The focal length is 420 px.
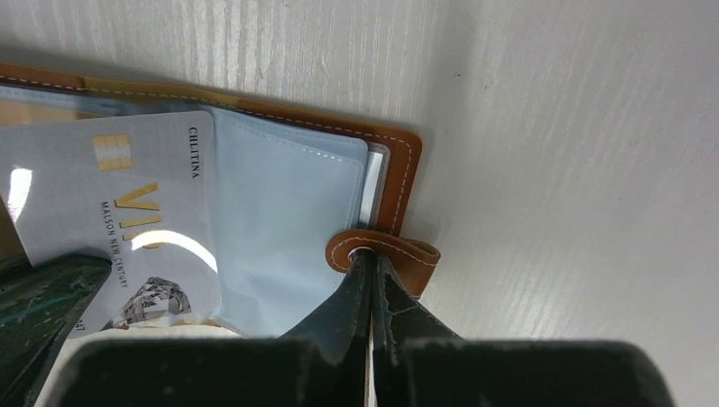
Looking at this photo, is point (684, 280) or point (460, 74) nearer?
point (460, 74)

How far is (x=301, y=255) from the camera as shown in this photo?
0.487 feet

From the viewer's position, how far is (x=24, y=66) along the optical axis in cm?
12.9

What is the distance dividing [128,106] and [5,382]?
9.0cm

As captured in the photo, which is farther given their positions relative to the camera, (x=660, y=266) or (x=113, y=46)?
(x=660, y=266)

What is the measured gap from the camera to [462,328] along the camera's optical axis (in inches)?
6.85

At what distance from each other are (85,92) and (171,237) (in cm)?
5.0

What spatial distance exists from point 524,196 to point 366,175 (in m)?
0.054

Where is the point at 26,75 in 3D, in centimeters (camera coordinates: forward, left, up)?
(12.8, 9.8, 3.8)

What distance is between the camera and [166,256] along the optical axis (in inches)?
5.75

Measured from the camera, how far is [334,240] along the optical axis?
142mm

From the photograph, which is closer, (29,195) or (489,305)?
(29,195)

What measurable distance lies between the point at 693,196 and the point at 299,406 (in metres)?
0.155

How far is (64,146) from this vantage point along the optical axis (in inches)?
4.47

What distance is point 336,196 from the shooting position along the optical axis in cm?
13.6

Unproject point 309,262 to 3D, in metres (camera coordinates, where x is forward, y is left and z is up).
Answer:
(0.150, 0.018, -0.021)

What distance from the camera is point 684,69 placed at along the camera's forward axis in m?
0.115

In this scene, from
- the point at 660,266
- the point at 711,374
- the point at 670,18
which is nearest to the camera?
the point at 670,18

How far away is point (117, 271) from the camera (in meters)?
0.140

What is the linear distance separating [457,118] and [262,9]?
6.3 cm

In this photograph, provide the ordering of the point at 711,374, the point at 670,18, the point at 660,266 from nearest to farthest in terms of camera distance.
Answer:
the point at 670,18 → the point at 660,266 → the point at 711,374

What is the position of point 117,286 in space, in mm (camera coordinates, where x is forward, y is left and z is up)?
(143, 81, -28)

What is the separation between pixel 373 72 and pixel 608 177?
0.273 ft
